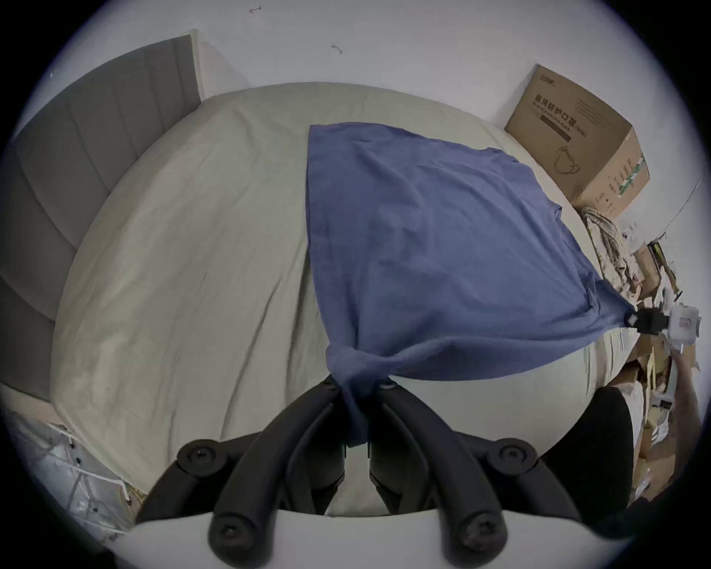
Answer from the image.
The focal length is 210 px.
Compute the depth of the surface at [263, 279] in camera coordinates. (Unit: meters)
Close to 0.189 meters.
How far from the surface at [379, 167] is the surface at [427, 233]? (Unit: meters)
Approximately 0.131 meters.
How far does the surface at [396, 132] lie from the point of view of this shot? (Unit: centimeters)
Approximately 35.3 centimeters.
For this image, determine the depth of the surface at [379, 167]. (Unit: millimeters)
That's 276 millimeters.
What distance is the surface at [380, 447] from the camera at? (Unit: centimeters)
About 7.2 centimeters from the camera.
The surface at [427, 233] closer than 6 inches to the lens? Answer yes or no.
no
